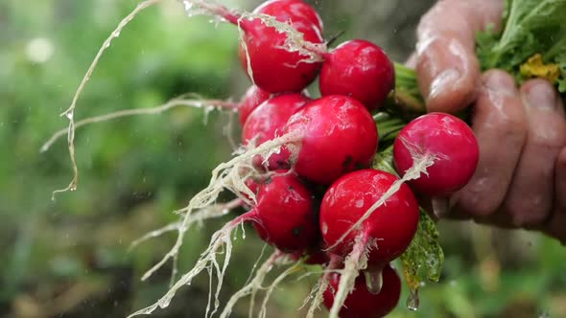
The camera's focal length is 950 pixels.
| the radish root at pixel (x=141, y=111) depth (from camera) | 369 mm |
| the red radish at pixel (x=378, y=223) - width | 30 mm |
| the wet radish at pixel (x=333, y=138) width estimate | 31 mm |
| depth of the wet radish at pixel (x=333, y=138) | 309 mm |
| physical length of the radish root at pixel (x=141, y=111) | 77 mm |
